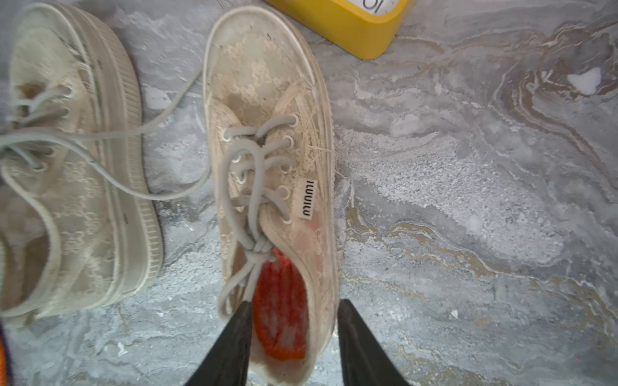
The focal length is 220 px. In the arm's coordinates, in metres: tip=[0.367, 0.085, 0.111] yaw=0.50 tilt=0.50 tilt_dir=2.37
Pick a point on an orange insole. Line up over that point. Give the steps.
Orange insole: pixel (288, 339)
Where the gripper would land: (305, 288)
Offset right in the picture: about -0.010 m
Offset up in the picture: about -0.028 m
Picture right, in the arm's axes = (cos(yaw), sin(yaw)) = (cos(0.50), sin(0.50)) = (0.878, 0.479)
Picture up, in the arm's axes = (-sin(yaw), cos(yaw)) = (-0.479, 0.878)
Move = offset right * picture right + offset up * picture up = -0.010 * (0.878, 0.479) + (-0.028) * (-0.479, 0.878) = (0.005, -0.029) m
Target = tip + move = (0.367, 0.085) + (0.005, -0.029) = (0.372, 0.056) m
Distance to move = sqrt(0.005^2 + (-0.029)^2) = 0.029 m
Lined up before the move (within 0.02 m)? 0.029 >= 0.02, so no
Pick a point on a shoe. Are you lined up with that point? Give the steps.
Shoe: pixel (267, 106)
Where the gripper would land: (305, 288)
Offset right in the picture: about -0.031 m
Offset up in the picture: about 0.106 m
Picture right, in the arm's axes = (cos(yaw), sin(yaw)) = (cos(0.50), sin(0.50)) = (0.878, 0.479)
Picture up, in the arm's axes = (-sin(yaw), cos(yaw)) = (-0.479, 0.878)
Move = offset right * picture right + offset up * picture up = -0.031 * (0.878, 0.479) + 0.106 * (-0.479, 0.878) = (-0.078, 0.078) m
Target = tip + move = (0.367, 0.085) + (-0.078, 0.078) = (0.289, 0.163) m
Distance to move = sqrt((-0.078)^2 + 0.078^2) = 0.110 m
Lined up (within 0.02 m)? 0.110 >= 0.02, so no
